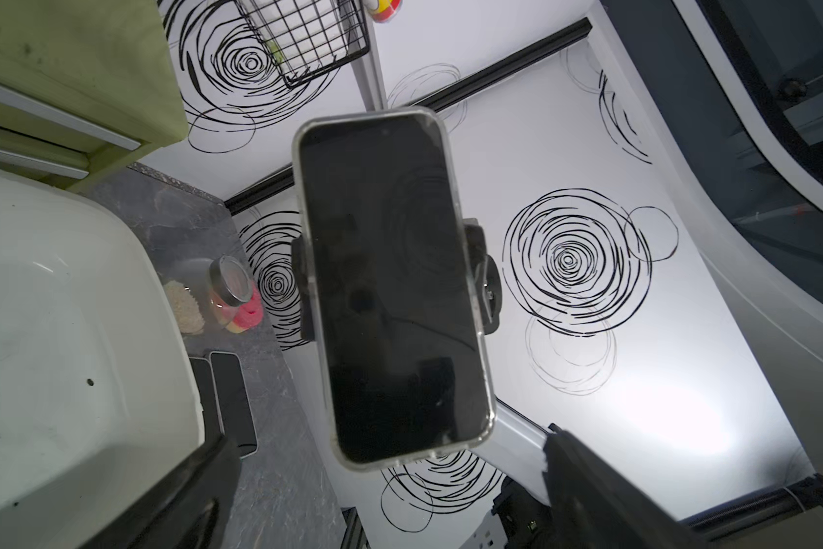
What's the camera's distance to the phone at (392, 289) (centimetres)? 15.4
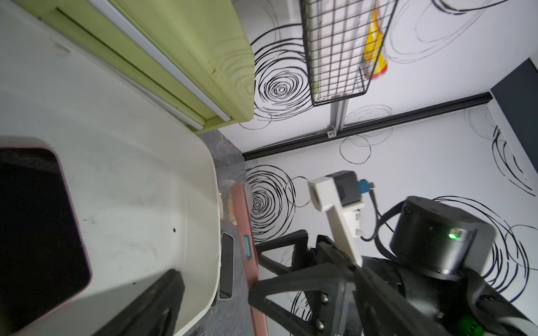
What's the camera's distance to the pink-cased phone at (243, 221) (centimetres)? 16.7
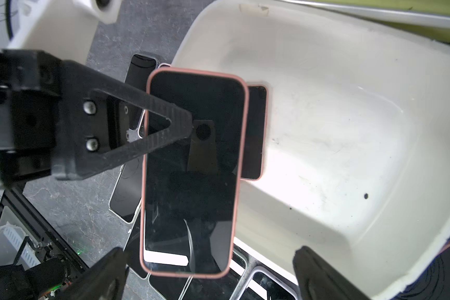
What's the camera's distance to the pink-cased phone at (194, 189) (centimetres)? 15.3
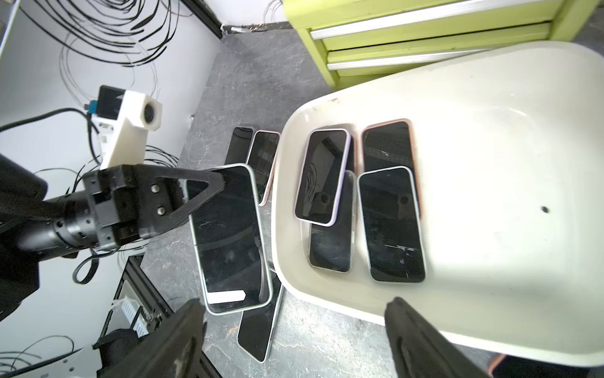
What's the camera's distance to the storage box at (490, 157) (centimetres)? 27.1
